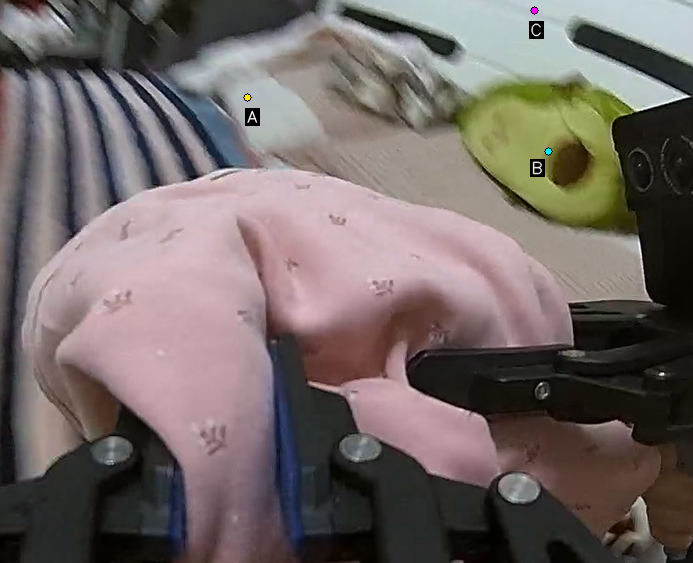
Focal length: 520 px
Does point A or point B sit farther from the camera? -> Point A.
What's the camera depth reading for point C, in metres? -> 0.962 m.
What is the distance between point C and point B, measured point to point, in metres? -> 0.387 m.
